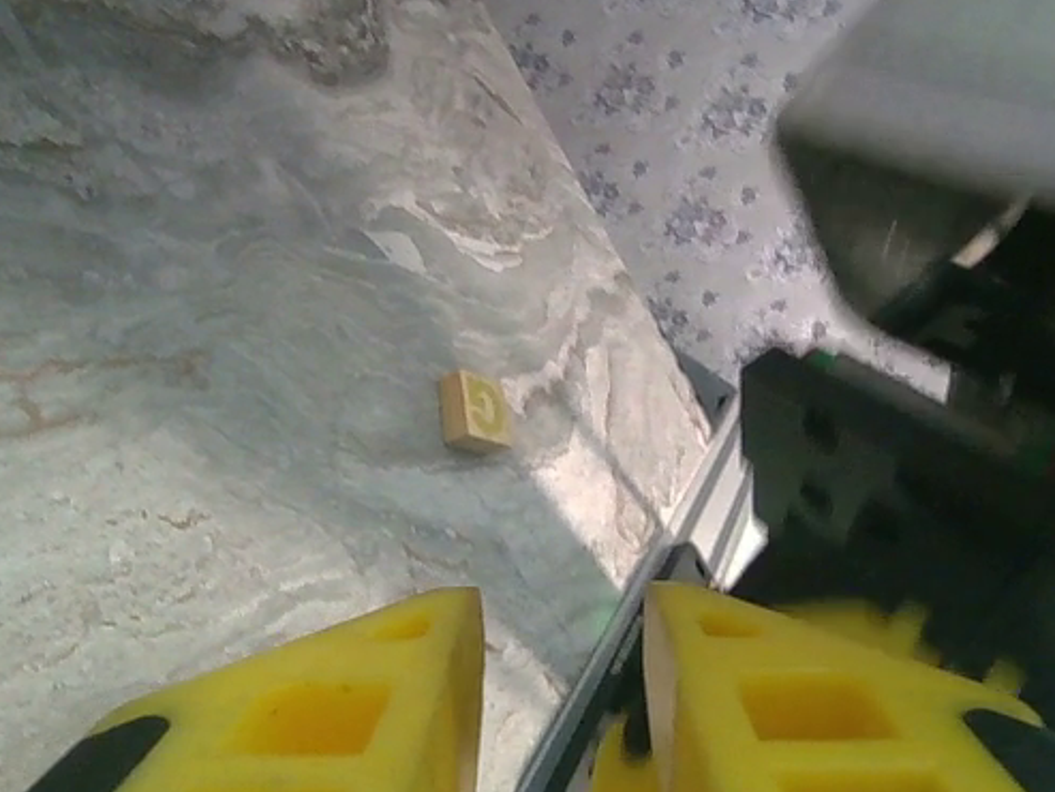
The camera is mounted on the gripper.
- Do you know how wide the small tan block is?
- Roughly 0.031m.
